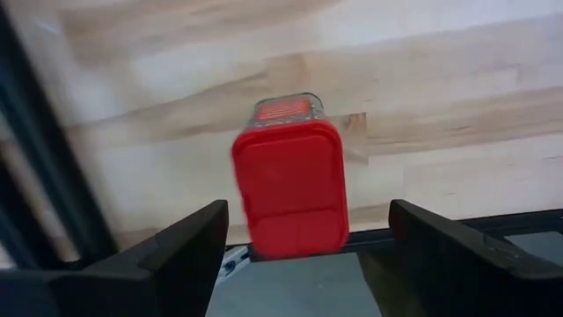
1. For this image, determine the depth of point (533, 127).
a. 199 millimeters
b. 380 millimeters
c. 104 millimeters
a. 199 millimeters
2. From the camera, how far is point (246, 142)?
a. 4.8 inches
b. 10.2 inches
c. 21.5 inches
a. 4.8 inches
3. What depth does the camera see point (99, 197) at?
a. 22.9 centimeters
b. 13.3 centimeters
a. 22.9 centimeters
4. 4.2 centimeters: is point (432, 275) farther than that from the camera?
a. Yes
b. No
a. Yes
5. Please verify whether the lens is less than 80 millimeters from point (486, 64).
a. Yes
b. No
b. No
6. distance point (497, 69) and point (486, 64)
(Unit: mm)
8 millimeters
